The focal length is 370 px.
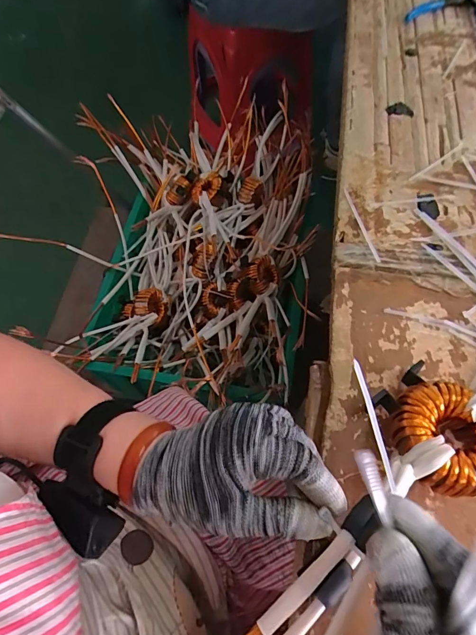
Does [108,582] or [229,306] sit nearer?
[108,582]

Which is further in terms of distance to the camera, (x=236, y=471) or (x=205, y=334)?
(x=205, y=334)

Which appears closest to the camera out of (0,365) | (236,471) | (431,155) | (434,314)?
(236,471)

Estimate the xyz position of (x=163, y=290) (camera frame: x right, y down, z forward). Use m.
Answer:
(-0.159, -0.056, 0.798)

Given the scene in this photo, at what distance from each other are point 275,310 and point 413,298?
407 millimetres

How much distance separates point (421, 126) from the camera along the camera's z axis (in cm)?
45.5

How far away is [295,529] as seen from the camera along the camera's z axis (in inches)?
8.81

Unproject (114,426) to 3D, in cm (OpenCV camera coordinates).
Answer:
(-9.1, 8.0, 27.4)

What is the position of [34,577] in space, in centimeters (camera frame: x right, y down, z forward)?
(-9.9, 12.7, 18.2)

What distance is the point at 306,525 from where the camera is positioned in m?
0.223

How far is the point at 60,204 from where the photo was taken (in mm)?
1221

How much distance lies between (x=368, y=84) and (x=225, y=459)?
1.663 ft

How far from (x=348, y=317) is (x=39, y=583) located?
11.68 inches

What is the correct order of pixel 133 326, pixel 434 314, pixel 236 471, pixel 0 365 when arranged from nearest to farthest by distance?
pixel 236 471
pixel 0 365
pixel 434 314
pixel 133 326

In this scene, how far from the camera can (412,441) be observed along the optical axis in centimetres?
26.1

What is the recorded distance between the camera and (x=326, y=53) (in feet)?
3.490

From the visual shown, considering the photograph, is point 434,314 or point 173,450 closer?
point 173,450

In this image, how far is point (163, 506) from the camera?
24.0 centimetres

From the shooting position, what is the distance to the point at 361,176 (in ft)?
1.379

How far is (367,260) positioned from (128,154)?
70.7 centimetres

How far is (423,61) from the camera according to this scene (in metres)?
0.511

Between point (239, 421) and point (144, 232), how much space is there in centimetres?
65.9
